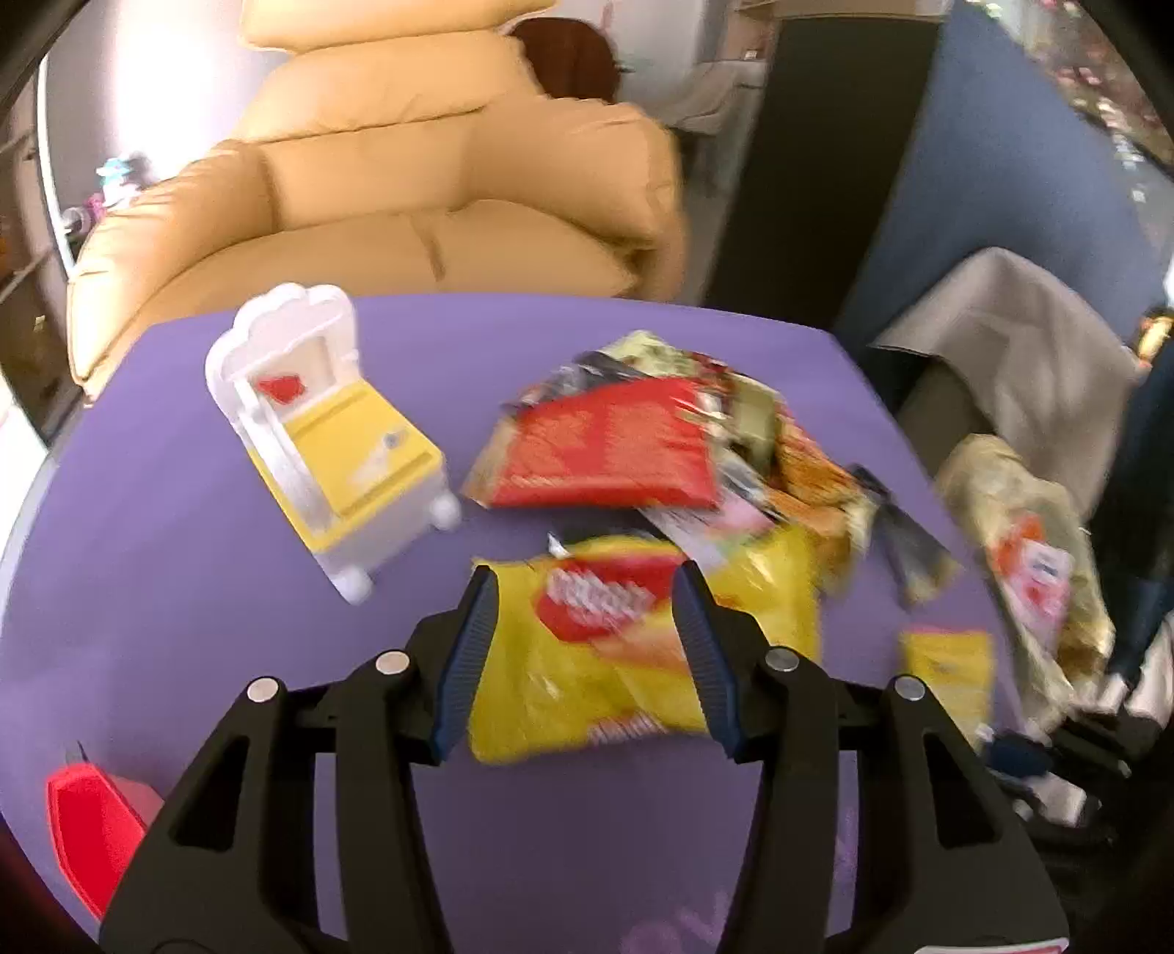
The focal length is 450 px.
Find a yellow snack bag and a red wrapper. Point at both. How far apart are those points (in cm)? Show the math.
Yellow snack bag: pixel (585, 664), depth ≈ 12.1 cm
Red wrapper: pixel (633, 442), depth ≈ 14.6 cm
Offset in the image plane ≈ 6.6 cm
Depth offset = 14.6 - 12.1 = 2.5 cm
Total distance = √(offset in the image plane² + depth offset²) = √(6.6² + 2.5²) = 7.1 cm
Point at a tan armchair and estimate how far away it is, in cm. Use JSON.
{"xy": [405, 153], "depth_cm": 55.2}
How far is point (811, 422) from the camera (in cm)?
23.3
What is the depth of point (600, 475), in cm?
14.4
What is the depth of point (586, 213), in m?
0.378
